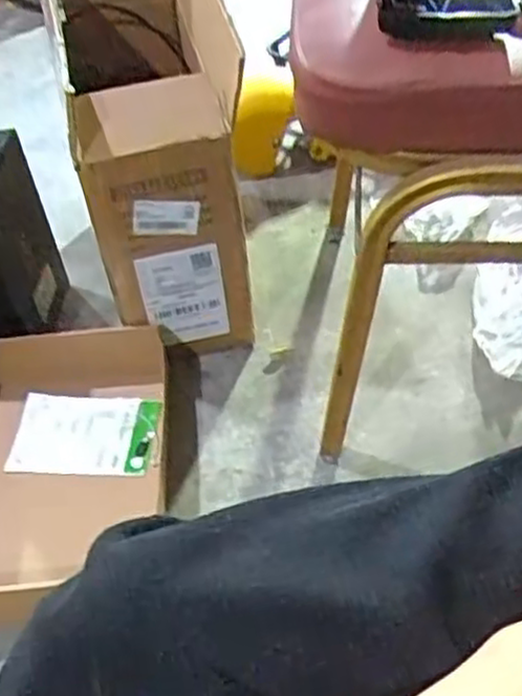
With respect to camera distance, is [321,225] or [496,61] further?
[321,225]

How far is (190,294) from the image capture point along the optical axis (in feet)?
3.37

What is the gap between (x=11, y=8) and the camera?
5.165 ft

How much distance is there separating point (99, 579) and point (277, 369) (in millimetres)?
765

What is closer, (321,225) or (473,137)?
(473,137)

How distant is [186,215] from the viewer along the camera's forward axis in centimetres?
93.9

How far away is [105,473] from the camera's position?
1015 millimetres

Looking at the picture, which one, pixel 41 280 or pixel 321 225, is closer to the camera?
pixel 41 280

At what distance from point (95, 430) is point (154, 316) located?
17.0 cm

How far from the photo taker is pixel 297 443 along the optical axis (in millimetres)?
1000

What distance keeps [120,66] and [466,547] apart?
98.0 cm

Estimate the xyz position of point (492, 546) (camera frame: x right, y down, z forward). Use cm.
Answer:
(9.9, 8.5, 33.4)

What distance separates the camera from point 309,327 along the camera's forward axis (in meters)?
1.19

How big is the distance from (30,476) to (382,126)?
0.60 meters

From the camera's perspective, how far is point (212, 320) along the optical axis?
1.07 meters

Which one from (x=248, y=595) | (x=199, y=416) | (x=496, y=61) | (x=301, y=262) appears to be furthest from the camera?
(x=301, y=262)

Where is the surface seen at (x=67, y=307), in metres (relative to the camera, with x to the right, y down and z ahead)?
(-0.281, -0.058, 1.145)

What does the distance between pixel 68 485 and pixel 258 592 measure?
0.69 metres

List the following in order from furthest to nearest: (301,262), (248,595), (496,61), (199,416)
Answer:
1. (301,262)
2. (199,416)
3. (496,61)
4. (248,595)

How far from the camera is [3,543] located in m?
0.91

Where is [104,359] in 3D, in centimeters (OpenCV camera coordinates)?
(-21.5, 1.6, 107.9)

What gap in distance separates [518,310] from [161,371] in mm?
504

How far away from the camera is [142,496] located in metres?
0.97
